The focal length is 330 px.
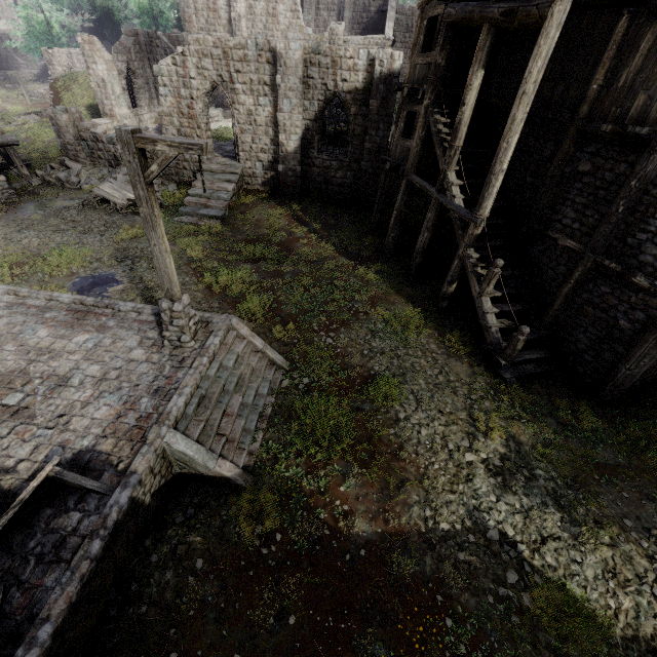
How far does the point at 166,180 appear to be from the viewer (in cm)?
2153

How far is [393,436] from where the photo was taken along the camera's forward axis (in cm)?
862

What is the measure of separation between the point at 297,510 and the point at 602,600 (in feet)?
19.7

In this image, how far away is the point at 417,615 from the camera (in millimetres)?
5891

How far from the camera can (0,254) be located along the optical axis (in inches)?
541

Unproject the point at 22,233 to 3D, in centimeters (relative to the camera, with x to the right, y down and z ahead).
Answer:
(-1443, -447, 1547)

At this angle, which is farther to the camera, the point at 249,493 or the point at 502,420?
the point at 502,420

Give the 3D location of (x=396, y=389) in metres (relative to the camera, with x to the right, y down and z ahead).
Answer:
(1.94, 1.74, 9.34)

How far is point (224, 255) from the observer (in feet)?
51.6

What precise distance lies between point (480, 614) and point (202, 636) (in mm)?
4885

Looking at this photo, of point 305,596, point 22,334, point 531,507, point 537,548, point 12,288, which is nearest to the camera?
point 305,596

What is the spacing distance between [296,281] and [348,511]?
9.17 meters

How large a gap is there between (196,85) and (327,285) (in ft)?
47.0

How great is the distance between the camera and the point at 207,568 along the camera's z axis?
6184 millimetres

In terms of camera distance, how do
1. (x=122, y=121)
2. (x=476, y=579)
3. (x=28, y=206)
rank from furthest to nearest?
(x=122, y=121), (x=28, y=206), (x=476, y=579)

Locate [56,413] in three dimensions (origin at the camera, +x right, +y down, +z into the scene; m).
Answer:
(-5.57, 1.74, 6.74)

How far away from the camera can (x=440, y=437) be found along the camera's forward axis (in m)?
8.70

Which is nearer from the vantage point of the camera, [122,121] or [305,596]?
[305,596]

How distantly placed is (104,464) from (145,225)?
4.64 metres

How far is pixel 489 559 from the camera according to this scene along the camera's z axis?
663 cm

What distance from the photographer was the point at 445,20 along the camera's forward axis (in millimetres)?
10875

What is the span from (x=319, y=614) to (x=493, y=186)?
452 inches

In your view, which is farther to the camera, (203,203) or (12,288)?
(203,203)
